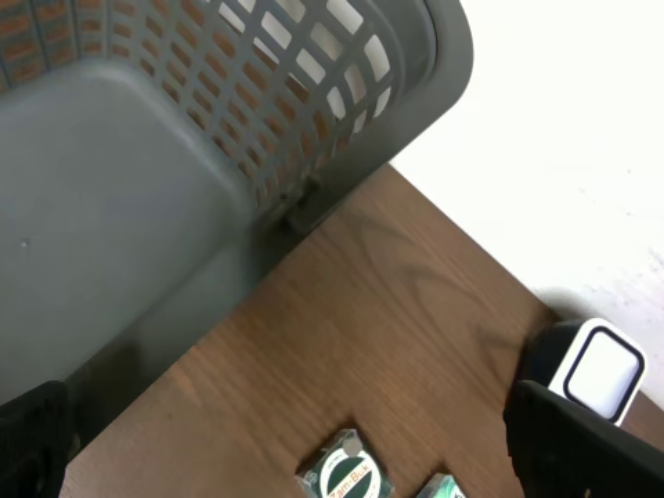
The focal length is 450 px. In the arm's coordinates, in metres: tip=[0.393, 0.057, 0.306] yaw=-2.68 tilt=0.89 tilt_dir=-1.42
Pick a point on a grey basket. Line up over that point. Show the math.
Grey basket: at (105, 147)
Spot straight below the gripper: (147, 422)
Offset right in the picture ≈ -0.065 m
Offset up in the picture ≈ 0.223 m
Picture right, in the arm's axes = (cos(yaw), sin(yaw)) = (cos(-2.68), sin(-2.68)) = (-0.895, -0.445)
Picture up, in the arm's axes = (-sin(yaw), cos(yaw)) = (0.445, -0.895)
Move = offset right × picture right + offset up × picture up = -0.065 × (-0.895, -0.445) + 0.223 × (0.445, -0.895) = (0.157, -0.171) m
New position = tip + move = (0.393, 0.057) + (0.157, -0.171) = (0.550, -0.114) m
Length of the move = √(0.157² + (-0.171)²) = 0.232 m
Lined up already (within 0.02 m)? 0.232 ≥ 0.02, so no
